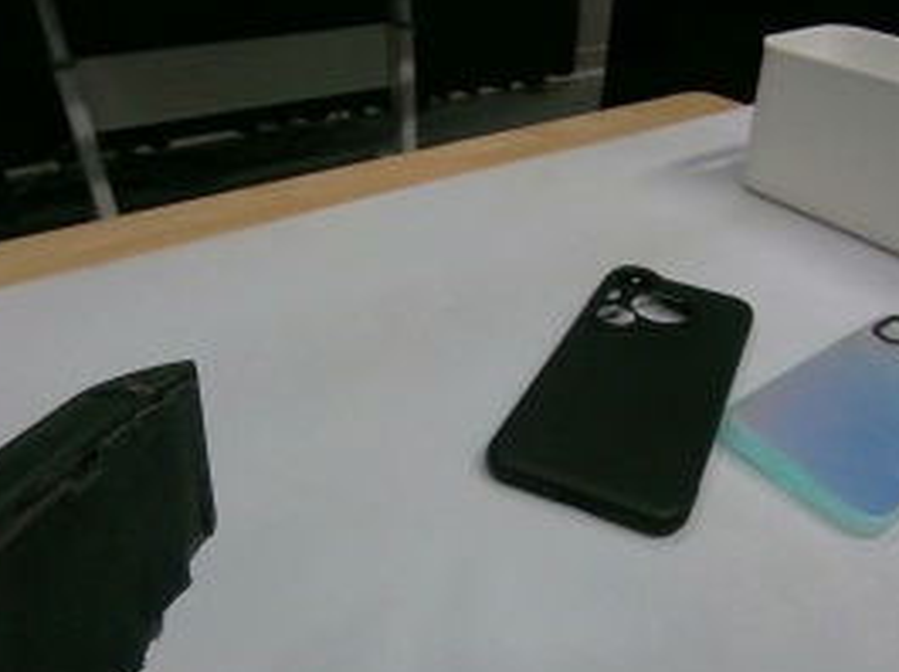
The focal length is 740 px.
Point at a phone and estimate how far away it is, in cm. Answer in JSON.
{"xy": [605, 439], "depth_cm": 28.2}
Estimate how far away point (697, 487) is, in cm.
26.7
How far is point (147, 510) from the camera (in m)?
0.07
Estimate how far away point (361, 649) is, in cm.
21.8
